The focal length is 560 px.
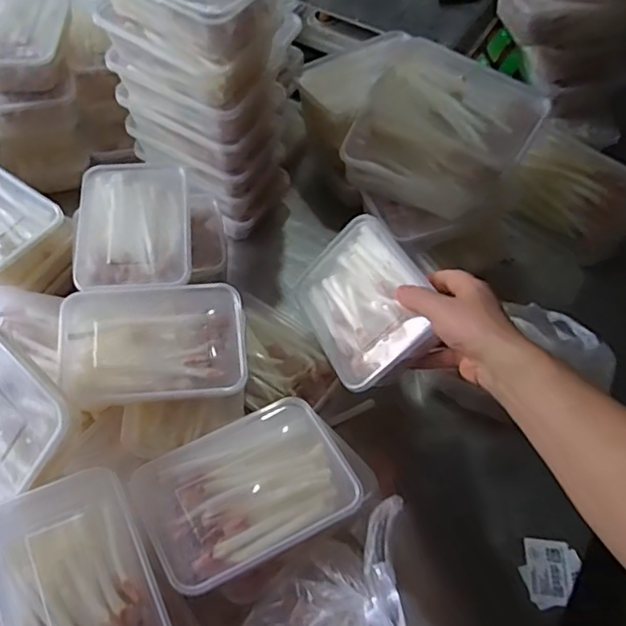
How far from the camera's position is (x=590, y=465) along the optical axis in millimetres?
370

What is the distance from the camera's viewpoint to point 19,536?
14.45 inches

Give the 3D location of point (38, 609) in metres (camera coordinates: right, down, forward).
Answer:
(-0.195, 0.211, 0.345)

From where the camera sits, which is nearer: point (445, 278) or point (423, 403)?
point (445, 278)

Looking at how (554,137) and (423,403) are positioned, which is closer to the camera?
(423,403)

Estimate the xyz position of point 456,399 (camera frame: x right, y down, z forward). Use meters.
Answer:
(0.148, 0.098, 0.619)

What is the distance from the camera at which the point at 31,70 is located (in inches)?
24.35

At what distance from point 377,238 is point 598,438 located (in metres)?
0.28

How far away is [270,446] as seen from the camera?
1.492 ft

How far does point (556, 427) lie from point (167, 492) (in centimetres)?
28.2

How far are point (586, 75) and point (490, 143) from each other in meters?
0.30

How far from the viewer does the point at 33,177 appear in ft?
2.38

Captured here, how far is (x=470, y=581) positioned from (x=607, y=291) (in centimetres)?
38.3

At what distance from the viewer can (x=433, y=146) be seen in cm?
64.9

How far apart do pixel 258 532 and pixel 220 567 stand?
0.04 m

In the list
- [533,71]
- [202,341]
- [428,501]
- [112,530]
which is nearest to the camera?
[112,530]

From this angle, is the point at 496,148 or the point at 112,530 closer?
the point at 112,530

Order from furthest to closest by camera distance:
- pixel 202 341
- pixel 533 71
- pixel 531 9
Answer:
pixel 533 71 → pixel 531 9 → pixel 202 341

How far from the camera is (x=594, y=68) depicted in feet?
2.71

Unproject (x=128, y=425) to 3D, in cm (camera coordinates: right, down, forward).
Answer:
(-17.3, 10.6, 49.4)

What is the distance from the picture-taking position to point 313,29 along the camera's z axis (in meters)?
0.84

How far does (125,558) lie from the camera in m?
0.38

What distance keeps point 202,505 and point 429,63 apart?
1.694 feet
